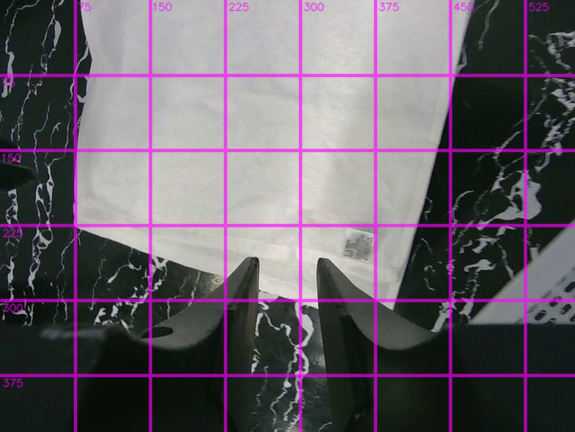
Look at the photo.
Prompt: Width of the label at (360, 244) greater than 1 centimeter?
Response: yes

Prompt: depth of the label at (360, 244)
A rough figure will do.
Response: 32 centimeters

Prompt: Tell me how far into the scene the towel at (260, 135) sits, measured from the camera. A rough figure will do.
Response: 33 centimeters

